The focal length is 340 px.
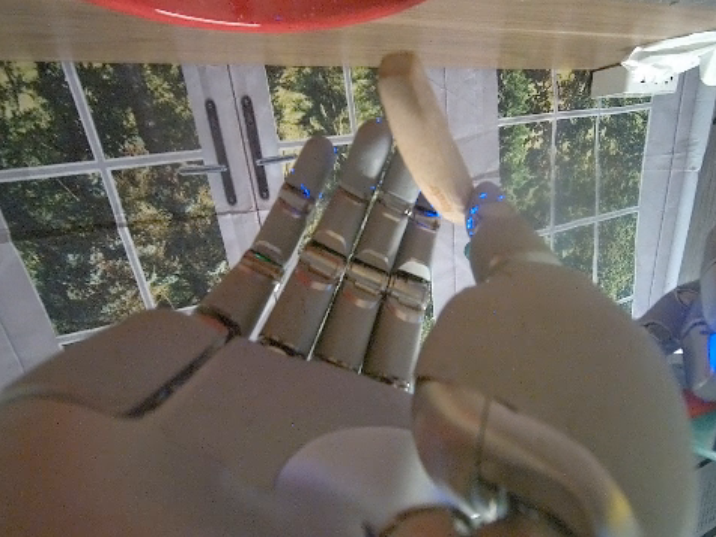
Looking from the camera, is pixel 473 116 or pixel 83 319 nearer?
pixel 83 319

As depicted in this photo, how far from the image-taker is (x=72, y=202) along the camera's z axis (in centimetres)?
43.7

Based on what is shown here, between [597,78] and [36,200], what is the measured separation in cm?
88.5

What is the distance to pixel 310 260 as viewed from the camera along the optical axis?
116 mm

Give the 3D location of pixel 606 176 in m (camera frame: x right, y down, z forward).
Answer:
(0.518, -0.176, 0.680)

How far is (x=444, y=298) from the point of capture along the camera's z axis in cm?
62.7

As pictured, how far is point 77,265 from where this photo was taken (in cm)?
45.4

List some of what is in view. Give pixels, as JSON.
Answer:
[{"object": "toothbrush", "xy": [426, 136]}]

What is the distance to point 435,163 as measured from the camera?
10.5 centimetres

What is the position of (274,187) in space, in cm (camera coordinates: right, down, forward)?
(-12.0, -10.9, 49.8)

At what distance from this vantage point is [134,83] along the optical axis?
1.392 feet

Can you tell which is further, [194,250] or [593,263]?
[593,263]

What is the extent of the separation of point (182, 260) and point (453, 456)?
51.2cm

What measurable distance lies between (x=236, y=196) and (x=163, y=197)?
0.09 meters

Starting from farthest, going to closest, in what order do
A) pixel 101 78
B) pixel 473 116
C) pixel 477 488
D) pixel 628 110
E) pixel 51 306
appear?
pixel 628 110 > pixel 473 116 > pixel 51 306 > pixel 101 78 > pixel 477 488

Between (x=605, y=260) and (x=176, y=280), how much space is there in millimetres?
850

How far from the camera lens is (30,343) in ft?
1.52

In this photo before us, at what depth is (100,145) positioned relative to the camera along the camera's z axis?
0.43 m
